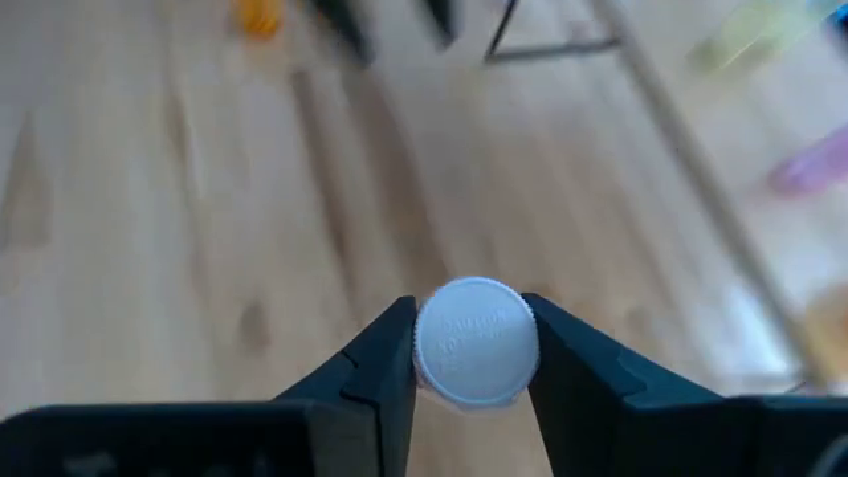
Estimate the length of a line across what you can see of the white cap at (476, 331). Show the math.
Actual size ≈ 2.7 cm
Edges: (476, 277), (476, 408)
Size in the image = 408 - 277 = 131 px
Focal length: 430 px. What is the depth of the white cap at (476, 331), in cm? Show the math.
Depth = focal length × actual size / size in the image = 430 × 2.7 / 131 = 8.9 cm
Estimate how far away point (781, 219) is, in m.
0.45
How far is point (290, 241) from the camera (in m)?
0.33
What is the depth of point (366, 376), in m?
0.07
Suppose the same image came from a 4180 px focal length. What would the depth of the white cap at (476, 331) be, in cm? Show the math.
Depth = focal length × actual size / size in the image = 4180 × 2.7 / 131 = 86.2 cm
